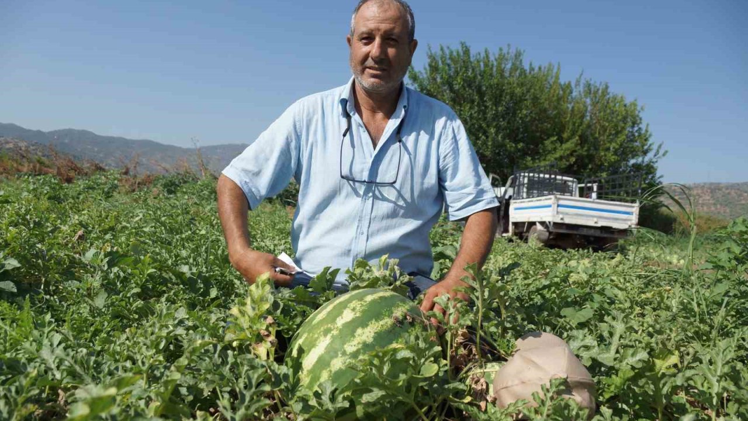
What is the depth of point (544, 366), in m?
1.633
